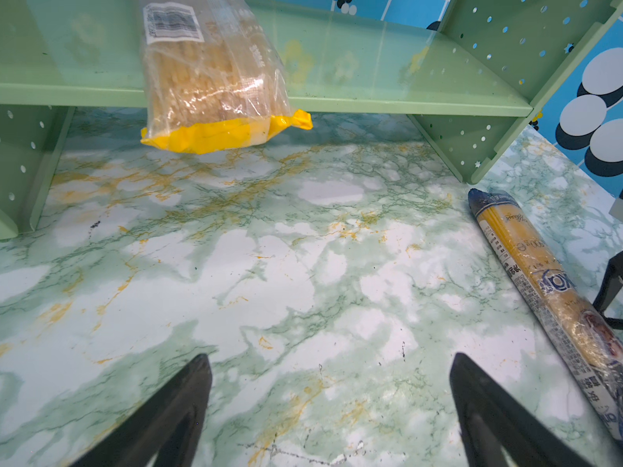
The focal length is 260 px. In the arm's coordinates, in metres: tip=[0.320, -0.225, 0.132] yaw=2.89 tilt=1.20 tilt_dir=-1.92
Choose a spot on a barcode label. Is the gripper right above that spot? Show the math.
Barcode label: at (171, 25)
Spot straight below the gripper: (286, 415)
Gap right in the picture ≈ -0.089 m
Gap up in the picture ≈ 0.126 m
Picture right, in the arm's axes = (cos(yaw), sin(yaw)) = (cos(2.89), sin(2.89)) = (-0.969, 0.249)
Picture up, in the arm's axes = (-sin(yaw), cos(yaw)) = (-0.249, -0.969)
Move = gap right * picture right + gap up * picture up = -0.089 * (-0.969, 0.249) + 0.126 * (-0.249, -0.969) = (0.055, -0.144) m
Goal = tip + move = (0.320, -0.225) + (0.055, -0.144) = (0.375, -0.369) m
Length of the move = sqrt(0.055^2 + (-0.144)^2) = 0.154 m
Lined up (within 0.02 m)? 0.154 >= 0.02, so no
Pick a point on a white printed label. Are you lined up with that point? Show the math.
White printed label: at (599, 397)
Spot straight below the gripper: (286, 415)
Gap right in the picture ≈ 0.262 m
Gap up in the picture ≈ 0.013 m
Picture right, in the arm's axes = (cos(yaw), sin(yaw)) = (cos(2.89), sin(2.89)) = (-0.969, 0.249)
Picture up, in the arm's axes = (-sin(yaw), cos(yaw)) = (-0.249, -0.969)
Move = gap right * picture right + gap up * picture up = 0.262 * (-0.969, 0.249) + 0.013 * (-0.249, -0.969) = (-0.257, 0.053) m
Goal = tip + move = (0.320, -0.225) + (-0.257, 0.053) = (0.063, -0.172) m
Length of the move = sqrt((-0.257)^2 + 0.053^2) = 0.262 m
Lined up (within 0.02 m)? 0.262 >= 0.02, so no
